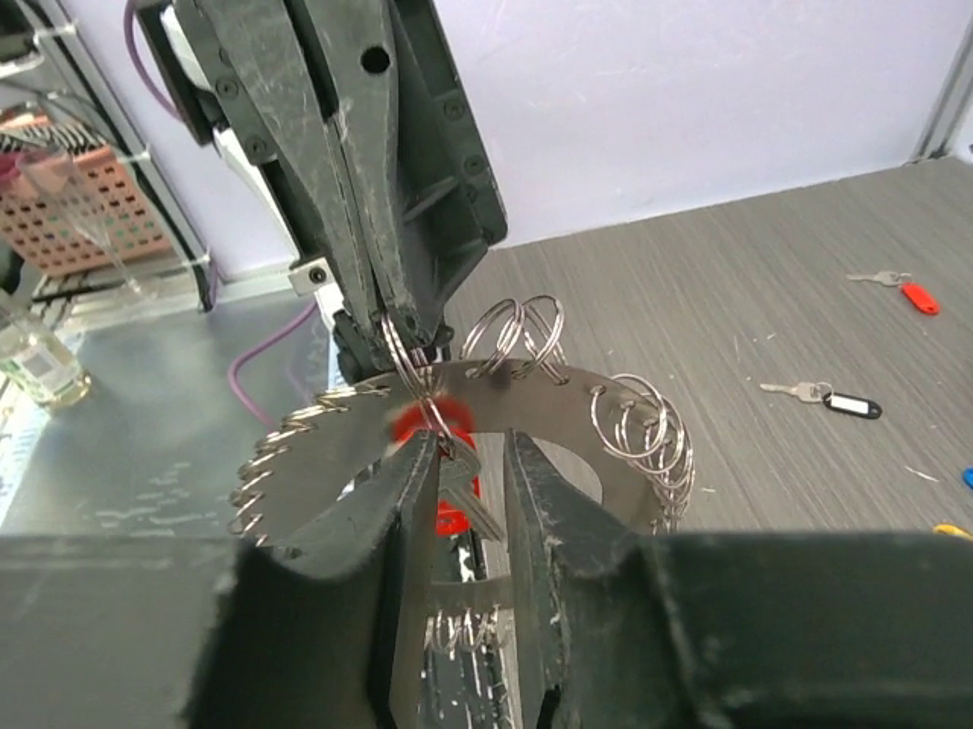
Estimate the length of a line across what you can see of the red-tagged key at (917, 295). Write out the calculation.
Real size ≈ 4.2 cm
Edges: (906, 284), (935, 313)
Size in pixels = √((935 − 906)² + (313 − 284)²) = 41 px
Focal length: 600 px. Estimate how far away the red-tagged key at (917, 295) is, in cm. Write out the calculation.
Depth = focal length × real size ÷ size in pixels = 600 × 4.2 ÷ 41 = 61.5 cm
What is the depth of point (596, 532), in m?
0.083
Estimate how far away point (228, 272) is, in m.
0.809
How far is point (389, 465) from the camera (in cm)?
11.7
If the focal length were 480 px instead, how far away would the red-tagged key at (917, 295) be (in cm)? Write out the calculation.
Depth = focal length × real size ÷ size in pixels = 480 × 4.2 ÷ 41 = 49.2 cm
